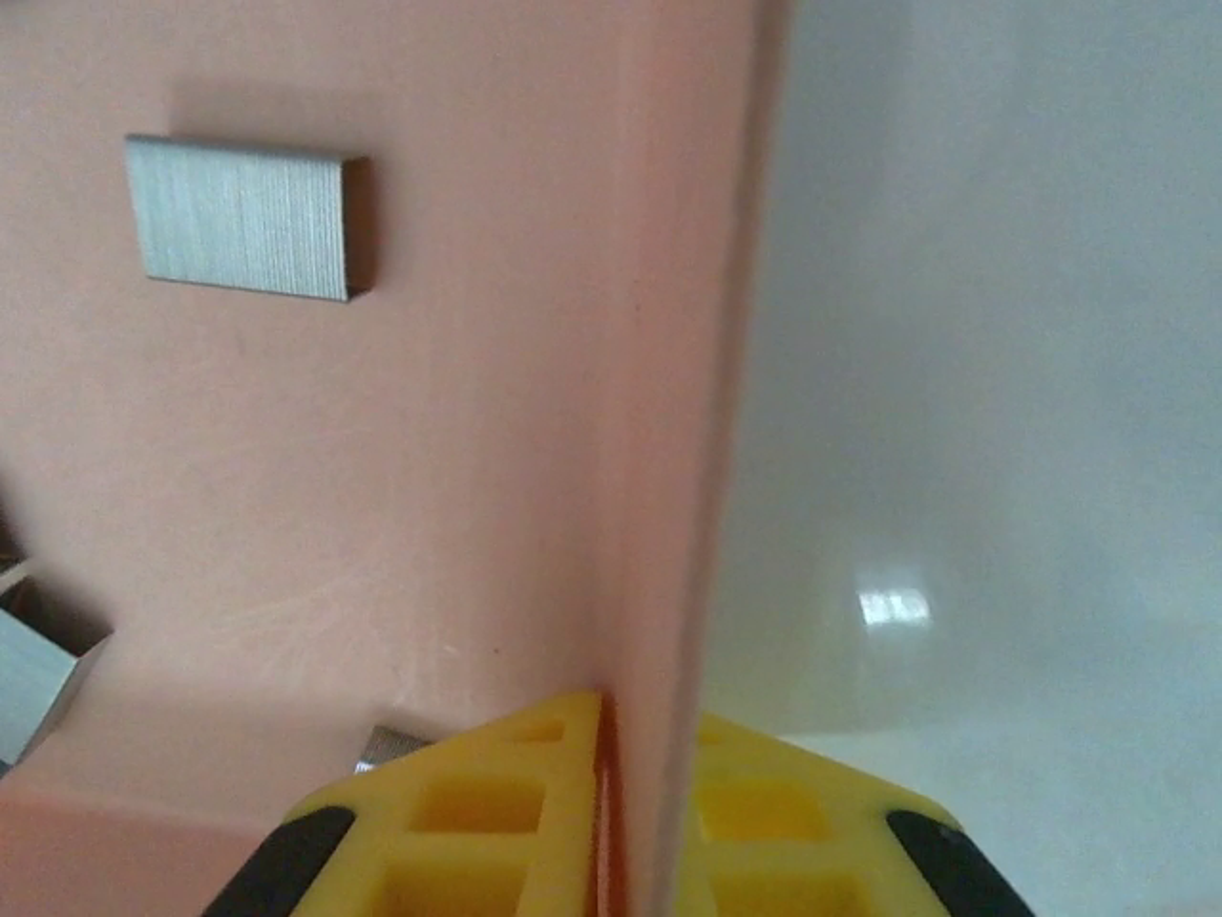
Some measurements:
width of the silver bar at x=249, y=218 in scene:
0.5in.
the silver bar at x=249, y=218 depth estimate:
2.8in.
